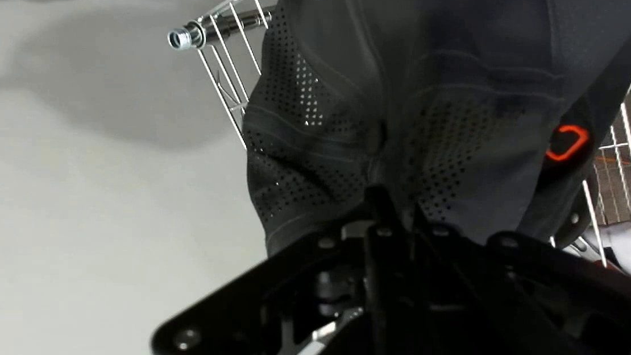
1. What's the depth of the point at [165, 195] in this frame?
It's roughly 69.5 centimeters from the lens.
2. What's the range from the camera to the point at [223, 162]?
I'd say 78.7 centimeters.
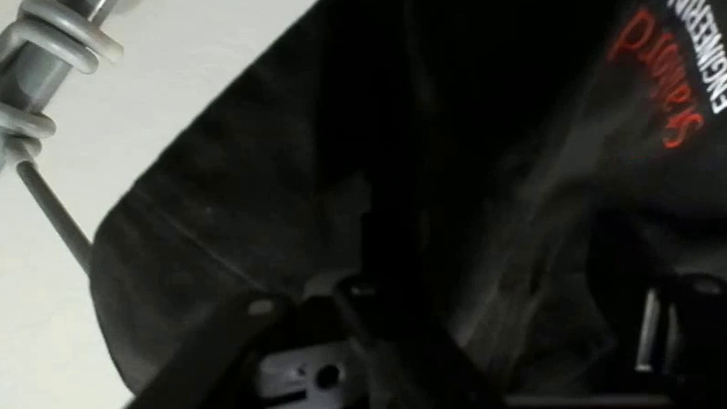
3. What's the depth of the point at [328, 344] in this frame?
It's roughly 11.7 centimeters from the lens.
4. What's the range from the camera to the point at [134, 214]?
I'd say 16.1 centimeters.
